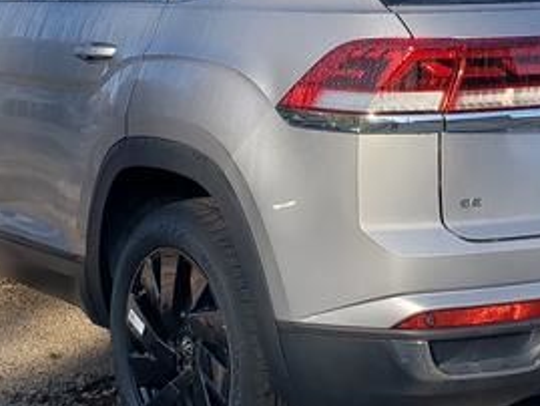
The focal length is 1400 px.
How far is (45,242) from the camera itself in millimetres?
4450

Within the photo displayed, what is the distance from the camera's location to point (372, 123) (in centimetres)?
319

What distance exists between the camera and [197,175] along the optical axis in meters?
3.60

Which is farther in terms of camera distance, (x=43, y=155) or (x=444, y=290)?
(x=43, y=155)

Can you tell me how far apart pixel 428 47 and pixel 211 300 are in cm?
97

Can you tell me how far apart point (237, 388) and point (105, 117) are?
0.92 metres

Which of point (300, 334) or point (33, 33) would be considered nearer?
point (300, 334)

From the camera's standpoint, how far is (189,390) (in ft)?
12.7

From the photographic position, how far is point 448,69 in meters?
3.19

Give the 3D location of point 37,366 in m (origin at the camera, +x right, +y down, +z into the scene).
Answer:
(-0.82, 0.57, 4.99)

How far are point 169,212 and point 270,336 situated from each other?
1.76 ft

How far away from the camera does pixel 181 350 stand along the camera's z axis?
3.89m

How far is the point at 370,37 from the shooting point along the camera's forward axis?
3.23 m

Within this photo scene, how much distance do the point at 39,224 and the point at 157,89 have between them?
911mm

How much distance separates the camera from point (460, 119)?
3186 millimetres

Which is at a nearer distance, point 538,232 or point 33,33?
point 538,232

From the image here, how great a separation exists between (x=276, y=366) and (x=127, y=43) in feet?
3.56

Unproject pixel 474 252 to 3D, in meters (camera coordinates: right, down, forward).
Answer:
(0.47, 0.11, 3.21)

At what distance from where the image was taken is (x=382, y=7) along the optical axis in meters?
3.28

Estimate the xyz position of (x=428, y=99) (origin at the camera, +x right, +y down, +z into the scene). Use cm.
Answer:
(36, -24, 319)

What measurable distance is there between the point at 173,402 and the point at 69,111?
930 mm
